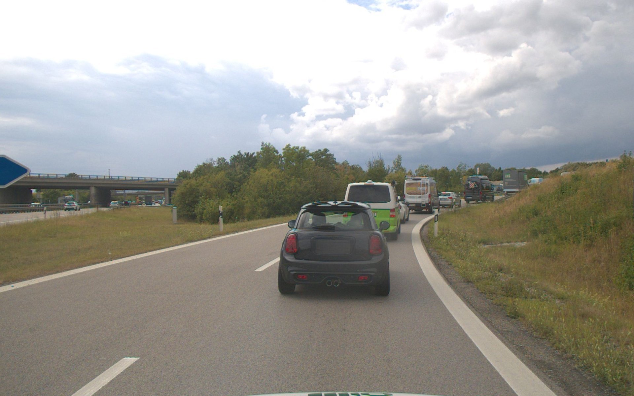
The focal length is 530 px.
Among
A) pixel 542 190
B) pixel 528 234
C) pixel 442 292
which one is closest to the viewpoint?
pixel 442 292

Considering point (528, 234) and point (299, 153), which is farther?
point (299, 153)

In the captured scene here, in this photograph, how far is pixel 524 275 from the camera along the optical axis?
10633mm

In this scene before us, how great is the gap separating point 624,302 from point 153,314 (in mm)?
7636

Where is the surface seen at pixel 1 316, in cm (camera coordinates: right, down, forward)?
(-398, 144, 661)

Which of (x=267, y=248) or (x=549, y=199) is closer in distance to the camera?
(x=267, y=248)

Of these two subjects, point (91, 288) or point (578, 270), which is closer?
point (91, 288)

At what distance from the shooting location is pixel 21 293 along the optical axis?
8235mm

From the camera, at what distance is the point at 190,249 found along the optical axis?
15005 mm

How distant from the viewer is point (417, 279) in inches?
385

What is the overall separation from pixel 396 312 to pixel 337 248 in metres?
1.25

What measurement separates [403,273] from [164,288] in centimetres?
461

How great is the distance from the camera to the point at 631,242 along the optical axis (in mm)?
11609

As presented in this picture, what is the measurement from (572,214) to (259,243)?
32.5 ft

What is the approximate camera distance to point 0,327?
607 centimetres

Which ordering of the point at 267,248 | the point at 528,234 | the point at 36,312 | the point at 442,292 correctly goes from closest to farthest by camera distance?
1. the point at 36,312
2. the point at 442,292
3. the point at 267,248
4. the point at 528,234

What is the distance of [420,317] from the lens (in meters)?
6.85

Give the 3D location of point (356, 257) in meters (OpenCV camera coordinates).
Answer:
(0.50, 0.88, 7.77)

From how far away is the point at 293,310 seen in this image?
7.68m

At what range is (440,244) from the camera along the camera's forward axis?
16.1 m

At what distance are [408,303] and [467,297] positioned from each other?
3.43 ft

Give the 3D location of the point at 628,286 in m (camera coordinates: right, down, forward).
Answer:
(5.61, 1.60, 9.77)

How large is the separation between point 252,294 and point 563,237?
10.7 meters
